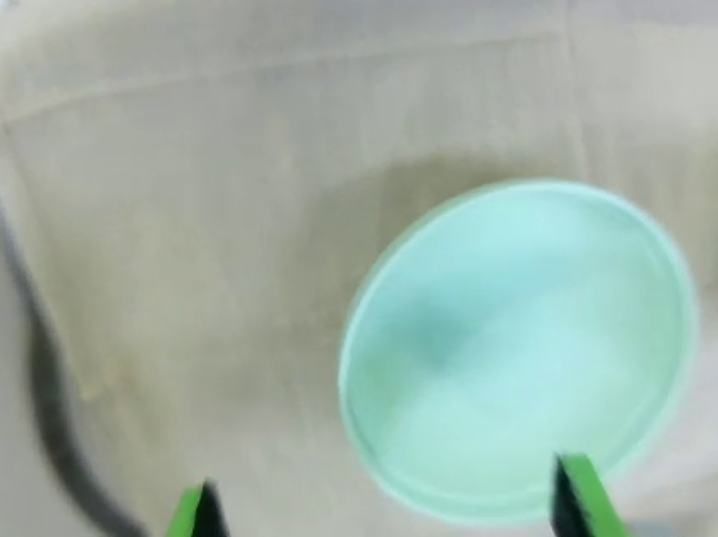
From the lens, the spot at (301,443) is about 23.5 centimeters away.
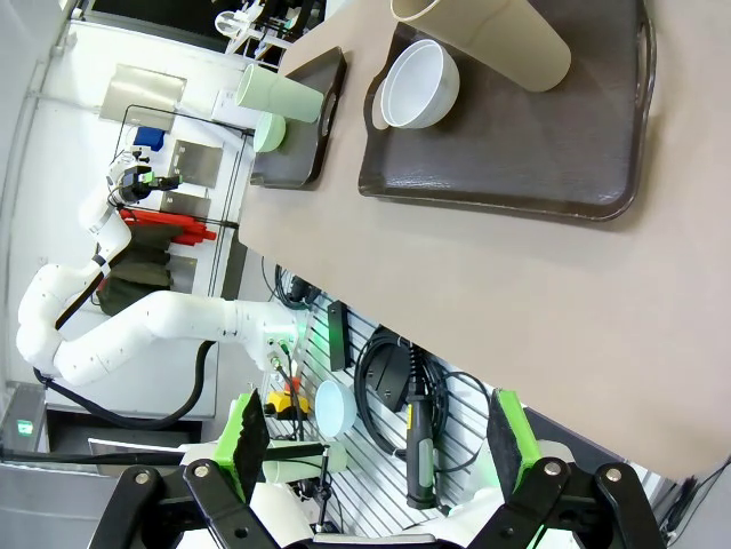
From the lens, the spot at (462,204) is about 43.7 centimeters away.
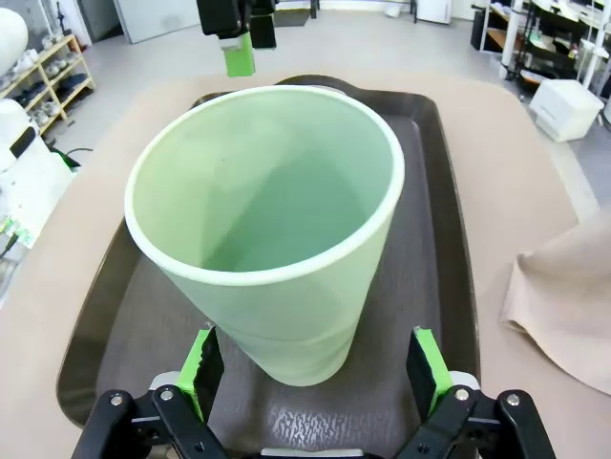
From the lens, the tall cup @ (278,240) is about 17.0 centimeters away.
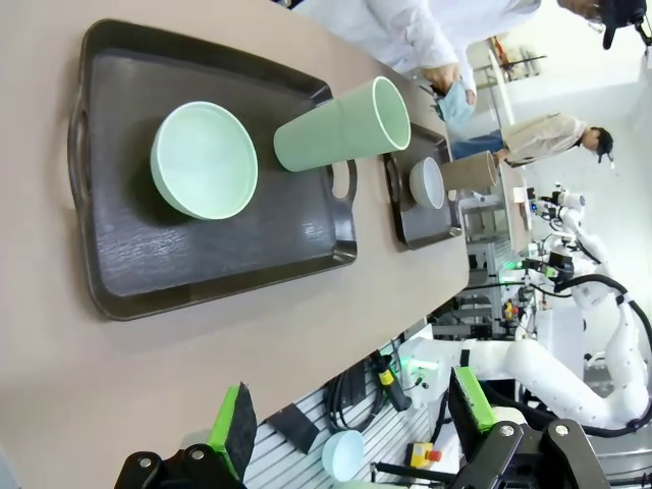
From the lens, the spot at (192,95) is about 40.2 centimeters away.
